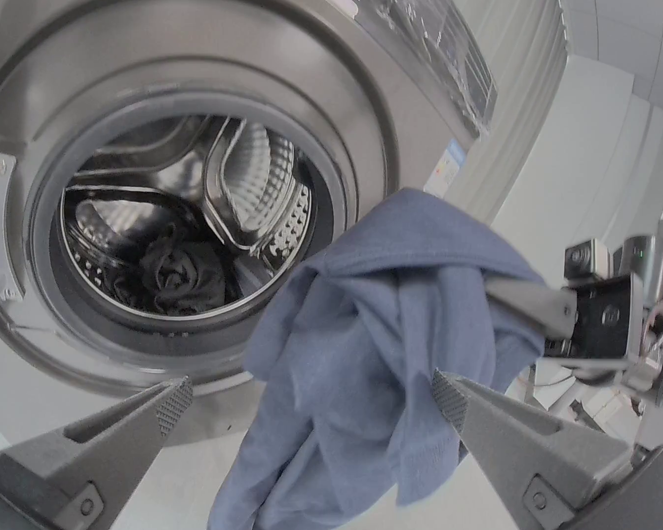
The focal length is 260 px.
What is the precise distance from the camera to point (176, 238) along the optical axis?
1.252 feet

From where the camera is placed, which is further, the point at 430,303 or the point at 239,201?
the point at 239,201

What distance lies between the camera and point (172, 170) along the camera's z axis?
0.387 m

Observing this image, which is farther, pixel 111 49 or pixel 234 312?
pixel 234 312

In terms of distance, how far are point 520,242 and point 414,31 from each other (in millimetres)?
2435

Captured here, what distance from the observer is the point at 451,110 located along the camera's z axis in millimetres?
269

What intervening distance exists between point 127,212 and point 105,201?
0.047 m

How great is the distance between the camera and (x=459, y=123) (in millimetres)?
292

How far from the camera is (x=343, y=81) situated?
0.617ft

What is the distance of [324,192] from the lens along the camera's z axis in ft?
0.853

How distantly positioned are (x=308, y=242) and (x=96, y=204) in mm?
400

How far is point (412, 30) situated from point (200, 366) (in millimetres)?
443

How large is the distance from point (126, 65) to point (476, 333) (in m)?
0.250

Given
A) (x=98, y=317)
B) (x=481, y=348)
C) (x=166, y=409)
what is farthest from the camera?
(x=98, y=317)

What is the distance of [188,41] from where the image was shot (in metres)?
0.114

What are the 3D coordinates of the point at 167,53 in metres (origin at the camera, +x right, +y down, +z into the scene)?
(-0.103, -0.136, 0.112)

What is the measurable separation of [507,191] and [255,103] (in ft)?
8.397

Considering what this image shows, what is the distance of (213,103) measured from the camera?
0.144 meters

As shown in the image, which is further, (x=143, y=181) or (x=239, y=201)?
(x=239, y=201)

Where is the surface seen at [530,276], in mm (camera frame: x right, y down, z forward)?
(114, 8, 127)

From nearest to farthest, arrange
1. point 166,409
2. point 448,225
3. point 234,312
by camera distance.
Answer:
point 166,409 < point 448,225 < point 234,312

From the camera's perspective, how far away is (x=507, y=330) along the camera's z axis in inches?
5.14

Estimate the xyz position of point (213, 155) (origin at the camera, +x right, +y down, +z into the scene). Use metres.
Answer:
(-0.212, -0.199, 0.410)
